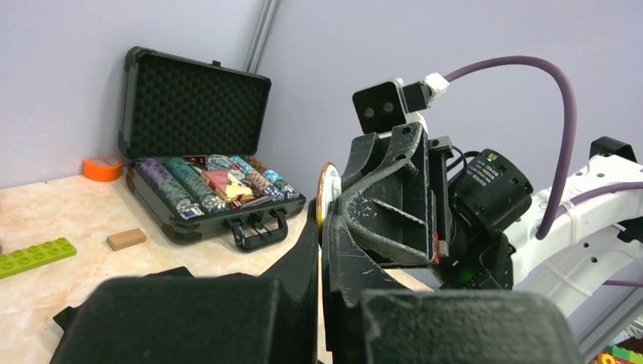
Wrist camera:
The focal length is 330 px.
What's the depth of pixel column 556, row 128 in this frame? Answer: 25.0 inches
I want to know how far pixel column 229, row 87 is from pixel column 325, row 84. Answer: 9.0 inches
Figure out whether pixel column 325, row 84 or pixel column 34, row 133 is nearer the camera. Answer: pixel column 34, row 133
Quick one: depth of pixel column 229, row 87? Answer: 29.4 inches
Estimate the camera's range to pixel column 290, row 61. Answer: 32.7 inches
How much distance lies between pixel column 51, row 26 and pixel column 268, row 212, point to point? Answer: 18.0 inches
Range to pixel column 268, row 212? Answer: 27.1 inches
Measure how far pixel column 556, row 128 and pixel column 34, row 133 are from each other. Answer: 36.6 inches
